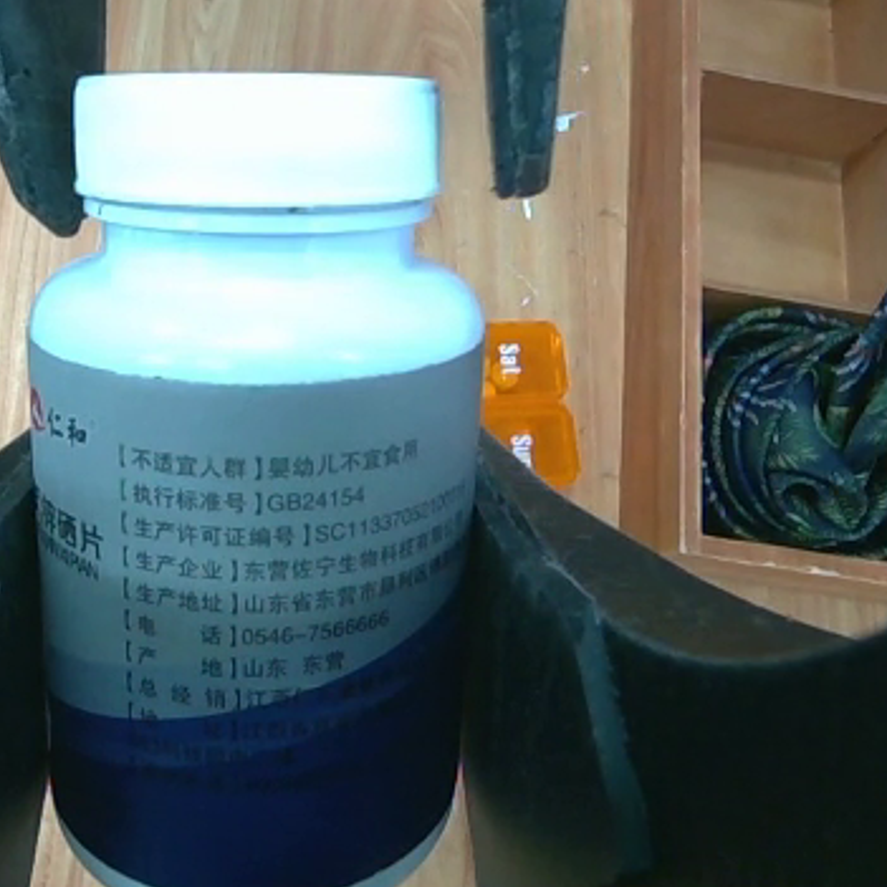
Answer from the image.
- direct distance the white cap located at (165, 137)–the small white-capped bottle located at (259, 375) (millimetres): 23
- camera-to-wooden tray distance (millimetres): 416
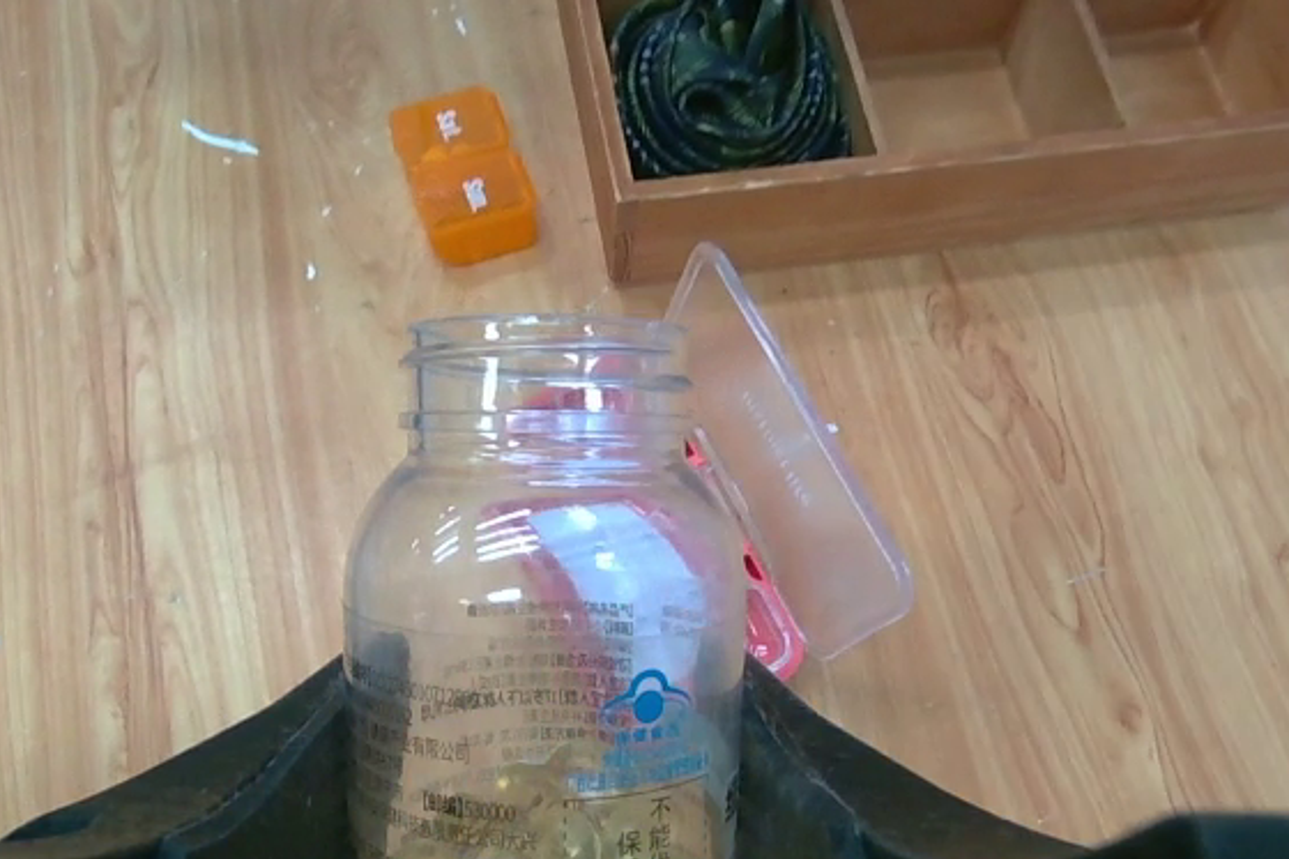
- camera-to-orange block located at (475, 196) distance (millimetres): 306
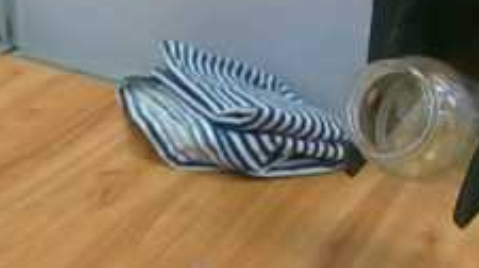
- camera-to-vial distance (millimetres): 318
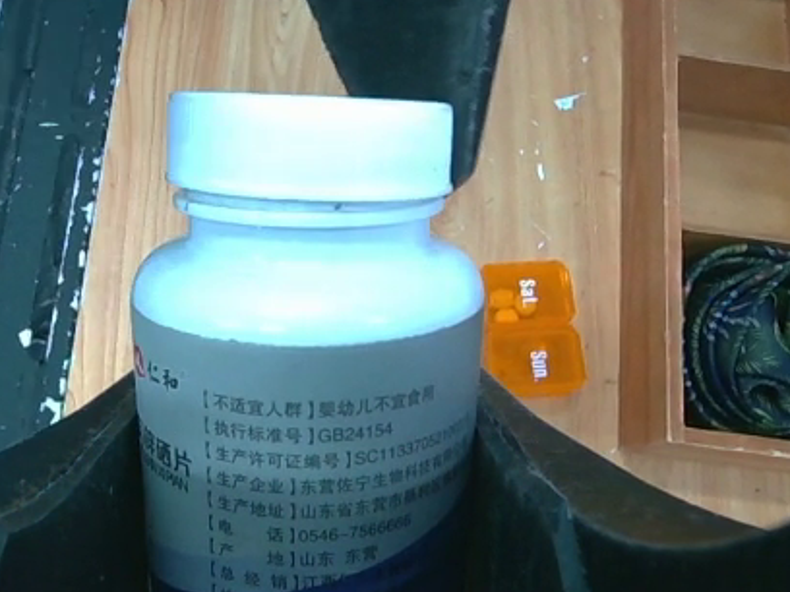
- camera-to-wooden tray distance (millimetres): 396
